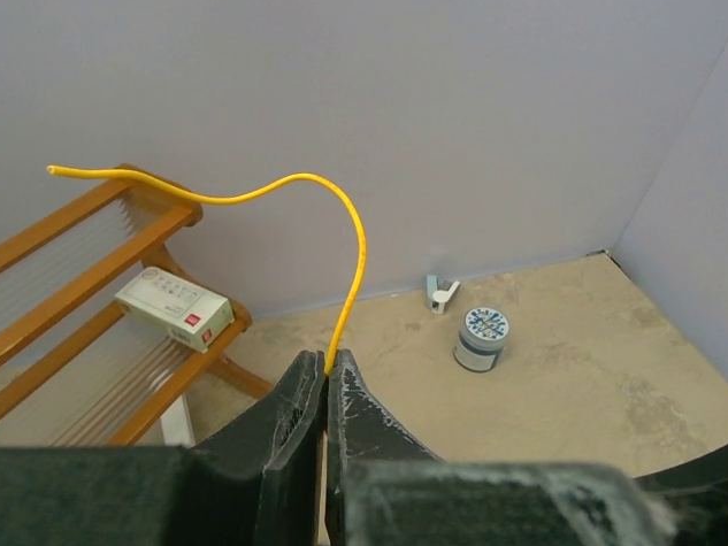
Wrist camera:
If you measured straight from the surface at (145, 263) to the surface at (229, 487) with a ruler, what would you get (mm)?
568
What's the distance from my viewpoint to the surface at (145, 263) (mm)?
556
Estimate the true distance between the surface at (606, 48) and the surface at (47, 228). (Unit: mm)
654
How far apart, point to point, are the surface at (238, 287) and the surface at (454, 48) (mm)?
415
how far away is the surface at (606, 48) from the camera in this shot
(Unit: mm)
614
